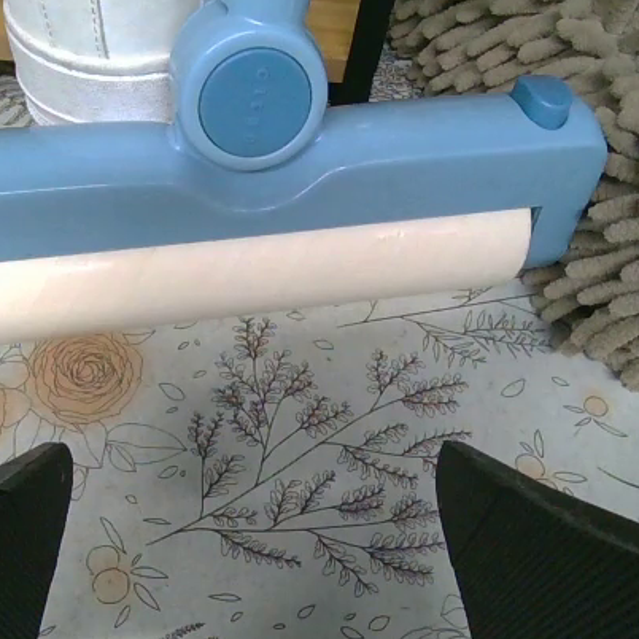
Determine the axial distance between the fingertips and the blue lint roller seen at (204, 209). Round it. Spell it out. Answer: seven centimetres
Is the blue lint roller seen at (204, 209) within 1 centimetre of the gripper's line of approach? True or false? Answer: false
